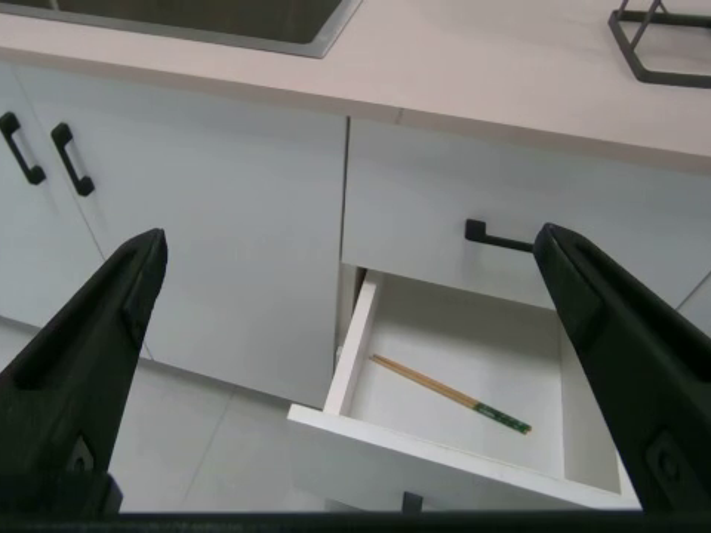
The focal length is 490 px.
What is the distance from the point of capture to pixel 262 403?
1023mm

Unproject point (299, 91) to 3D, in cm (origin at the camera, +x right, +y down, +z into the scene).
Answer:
(-5.2, -16.2, 44.9)

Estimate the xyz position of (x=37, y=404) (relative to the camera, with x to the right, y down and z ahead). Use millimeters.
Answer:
(-49, 22, 72)

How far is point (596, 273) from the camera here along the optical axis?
0.12 metres

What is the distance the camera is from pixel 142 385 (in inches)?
40.42

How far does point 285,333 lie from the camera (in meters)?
0.77

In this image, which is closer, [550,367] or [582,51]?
[582,51]

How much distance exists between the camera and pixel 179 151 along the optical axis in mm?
552

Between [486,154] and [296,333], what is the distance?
421mm

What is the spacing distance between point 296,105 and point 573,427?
534 mm

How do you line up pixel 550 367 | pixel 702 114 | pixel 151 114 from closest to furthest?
pixel 702 114
pixel 151 114
pixel 550 367

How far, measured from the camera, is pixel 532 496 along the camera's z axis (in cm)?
46.7

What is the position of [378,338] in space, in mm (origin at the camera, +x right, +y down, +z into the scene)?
(34, 111, 751)

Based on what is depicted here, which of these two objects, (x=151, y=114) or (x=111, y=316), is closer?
(x=111, y=316)

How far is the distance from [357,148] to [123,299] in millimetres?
420

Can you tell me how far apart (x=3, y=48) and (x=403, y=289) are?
615 mm

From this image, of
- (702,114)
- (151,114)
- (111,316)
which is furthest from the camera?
(151,114)

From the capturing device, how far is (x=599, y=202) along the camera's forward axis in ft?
1.58

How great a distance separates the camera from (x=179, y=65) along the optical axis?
1.556 ft

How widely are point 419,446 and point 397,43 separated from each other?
423 mm

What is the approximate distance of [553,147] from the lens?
432 mm

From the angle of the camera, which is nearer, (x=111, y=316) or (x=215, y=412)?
(x=111, y=316)

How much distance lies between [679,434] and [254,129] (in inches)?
19.09
